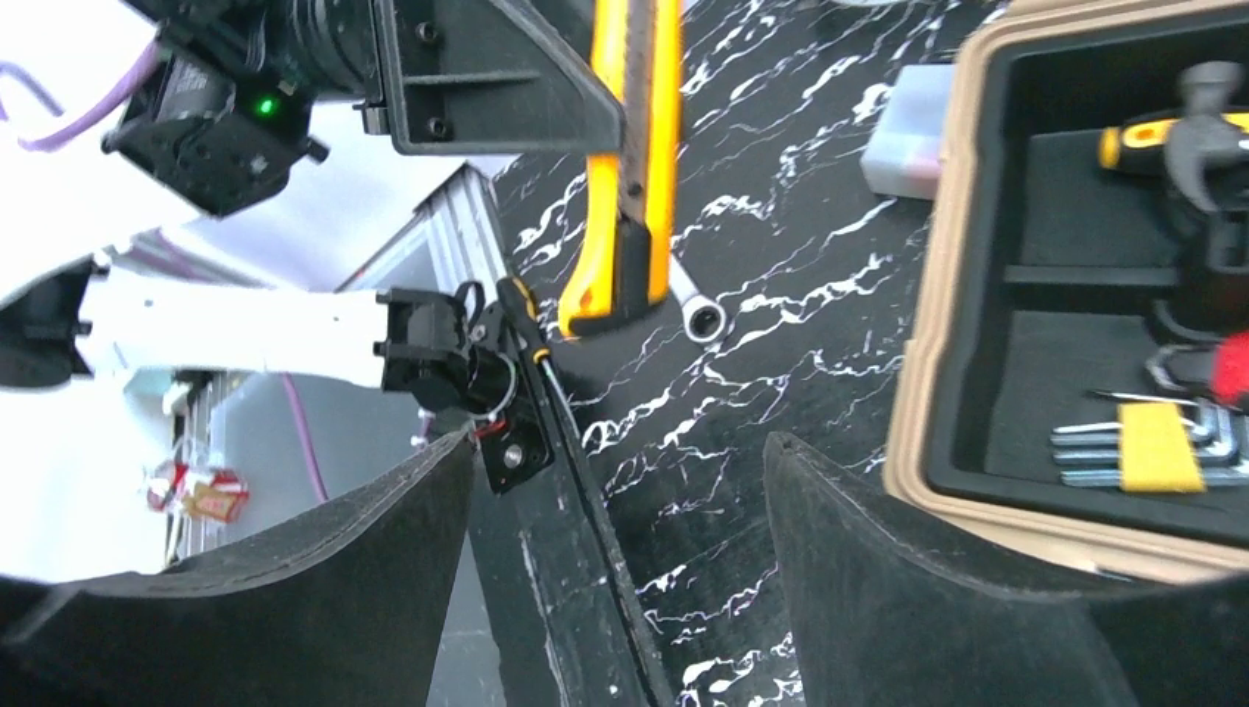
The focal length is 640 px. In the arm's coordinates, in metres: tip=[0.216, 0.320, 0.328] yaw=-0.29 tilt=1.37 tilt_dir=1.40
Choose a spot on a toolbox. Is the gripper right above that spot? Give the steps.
Toolbox: pixel (944, 296)
Going straight down, the gripper lands at: (882, 583)
Gap right in the picture ≈ 0.075 m
Gap up in the picture ≈ 0.087 m
Picture right, in the arm's axes = (cos(yaw), sin(yaw)) = (cos(-0.29), sin(-0.29)) = (0.958, -0.286)
Picture up, in the arm's axes = (-sin(yaw), cos(yaw)) = (0.286, 0.958)
Move = gap right * picture right + gap up * picture up = 0.075 * (0.958, -0.286) + 0.087 * (0.286, 0.958) = (0.097, 0.062) m
Goal = tip + move = (0.216, 0.320) + (0.097, 0.062) = (0.313, 0.382) m
Length of the move = sqrt(0.097^2 + 0.062^2) = 0.115 m
Lined up (within 0.02 m)? 0.115 >= 0.02, so no
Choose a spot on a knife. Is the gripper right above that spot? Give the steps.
Knife: pixel (635, 164)
Going straight down, the gripper lands at: (882, 583)
Gap right in the picture ≈ 0.001 m
Gap up in the picture ≈ 0.093 m
Picture right, in the arm's axes = (cos(yaw), sin(yaw)) = (cos(-0.29), sin(-0.29)) = (0.958, -0.286)
Picture up, in the arm's axes = (-sin(yaw), cos(yaw)) = (0.286, 0.958)
Move = gap right * picture right + gap up * picture up = 0.001 * (0.958, -0.286) + 0.093 * (0.286, 0.958) = (0.028, 0.089) m
Goal = tip + move = (0.216, 0.320) + (0.028, 0.089) = (0.244, 0.409) m
Length of the move = sqrt(0.028^2 + 0.089^2) = 0.093 m
Lined up (within 0.02 m)? 0.093 >= 0.02, so no
